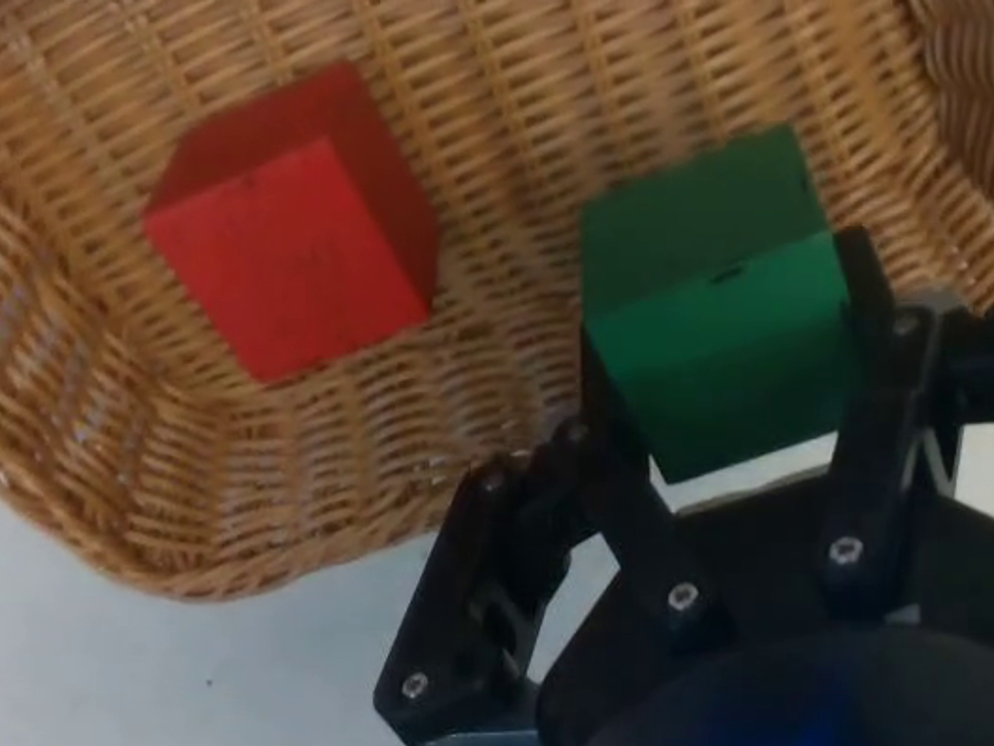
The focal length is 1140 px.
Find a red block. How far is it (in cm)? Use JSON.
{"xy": [288, 215], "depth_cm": 25.9}
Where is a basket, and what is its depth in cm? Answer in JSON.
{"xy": [955, 121], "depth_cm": 30.1}
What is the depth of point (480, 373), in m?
0.34
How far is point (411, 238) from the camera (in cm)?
28.2
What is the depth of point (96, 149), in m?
0.30
